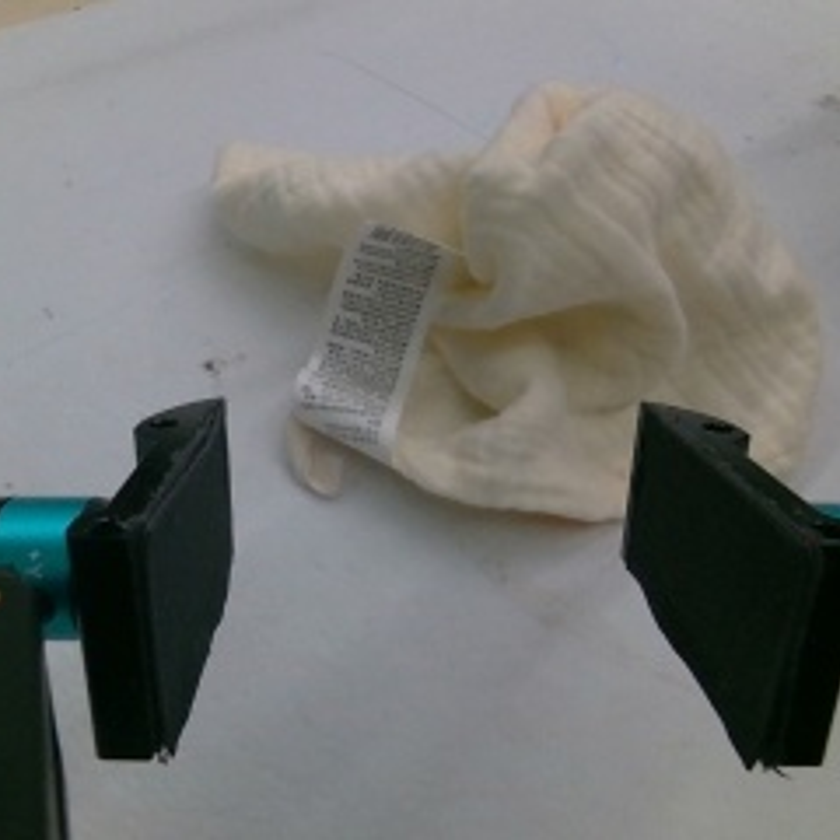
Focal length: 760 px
Prompt: Suppose the thin fabric at column 628, row 299 gets flicked horizontally so it leaves the picture as soon as possible. Does it go right or left? Format: JSON
Response: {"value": "right"}

Prompt: Suppose someone pokes the thin fabric at column 628, row 299 so it slides right in the picture; does it go toward the centre or away from the centre of the frame? Format: JSON
Response: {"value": "away from the centre"}

